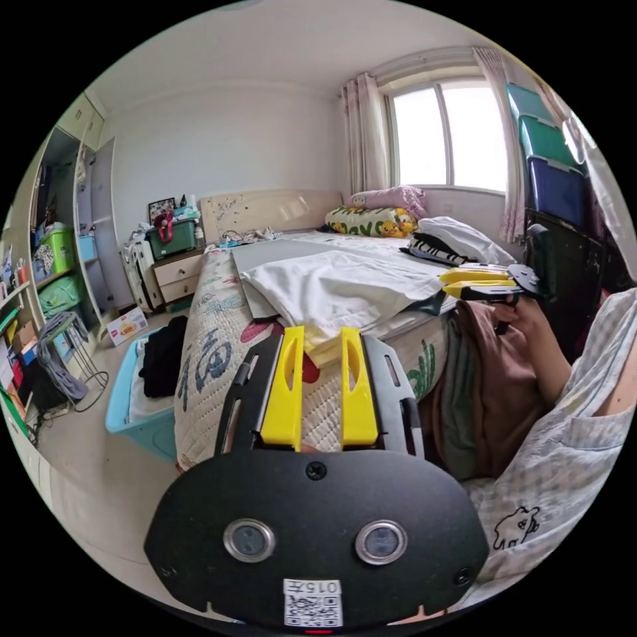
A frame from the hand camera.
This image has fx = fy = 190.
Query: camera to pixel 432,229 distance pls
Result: Its depth is about 2.4 ft.
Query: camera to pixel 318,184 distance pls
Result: Its depth is about 9.1 ft.
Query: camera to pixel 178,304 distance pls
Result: Its depth is about 6.1 ft.
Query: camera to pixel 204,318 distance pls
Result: Its depth is about 1.1 ft.
